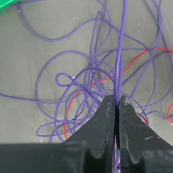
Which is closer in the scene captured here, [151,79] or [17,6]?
[17,6]

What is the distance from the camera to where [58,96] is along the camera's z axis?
0.326 m

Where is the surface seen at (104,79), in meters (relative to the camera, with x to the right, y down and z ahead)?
(0.026, -0.009, 0.339)

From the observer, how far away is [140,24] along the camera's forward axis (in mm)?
351

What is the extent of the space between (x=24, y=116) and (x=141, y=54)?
0.182 metres

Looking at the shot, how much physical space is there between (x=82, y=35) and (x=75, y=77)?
0.057 metres

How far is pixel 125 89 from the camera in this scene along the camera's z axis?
35.0 cm

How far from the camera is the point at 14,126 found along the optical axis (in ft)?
1.035

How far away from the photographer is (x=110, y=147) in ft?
0.254

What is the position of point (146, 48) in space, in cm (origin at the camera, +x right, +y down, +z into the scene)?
(8.9, -5.6, 35.5)

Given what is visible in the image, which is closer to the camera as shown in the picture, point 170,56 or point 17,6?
point 17,6

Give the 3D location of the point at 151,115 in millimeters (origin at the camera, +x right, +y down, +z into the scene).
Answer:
(97, 43, 361)

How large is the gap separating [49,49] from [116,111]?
0.728 feet

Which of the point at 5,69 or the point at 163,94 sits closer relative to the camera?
the point at 5,69

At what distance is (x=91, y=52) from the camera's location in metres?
0.335

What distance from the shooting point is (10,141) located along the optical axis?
315 mm

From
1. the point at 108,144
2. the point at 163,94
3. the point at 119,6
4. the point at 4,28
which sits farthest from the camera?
the point at 163,94

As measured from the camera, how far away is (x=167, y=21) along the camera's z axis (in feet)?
1.188

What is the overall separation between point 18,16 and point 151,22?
187mm

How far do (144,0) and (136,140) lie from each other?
31.5 centimetres

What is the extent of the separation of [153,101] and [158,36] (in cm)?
10.0

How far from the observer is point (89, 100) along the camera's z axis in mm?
337

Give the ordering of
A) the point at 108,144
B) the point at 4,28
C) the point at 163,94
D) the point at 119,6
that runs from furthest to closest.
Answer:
the point at 163,94 > the point at 119,6 > the point at 4,28 > the point at 108,144
